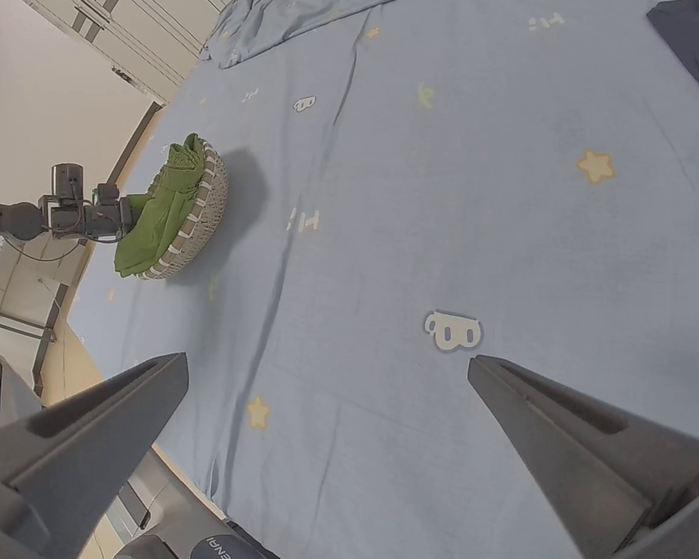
Q1. What is the depth value of the surface at (270, 396)?
A1. Seen from the camera, the surface at (270, 396) lies at a depth of 13.7in.

Q2. In this picture, how far from the camera is the surface at (394, 215)?
A2. The surface at (394, 215) is at a depth of 13.2in.

Q3. Would the surface at (199, 355) be more than 30in from the camera in this shot? Yes or no?
A3. no

Q4. What distance separates the surface at (269, 371) from the camera?
A4. The distance between the lens and the surface at (269, 371) is 14.1in.

Q5. Let me know the depth of the surface at (105, 125).
A5. In this image, the depth of the surface at (105, 125) is roughly 96.8in.

Q6. Would you say the surface at (590, 46) lies more than 20in from where the camera is? Yes or no?
A6. no

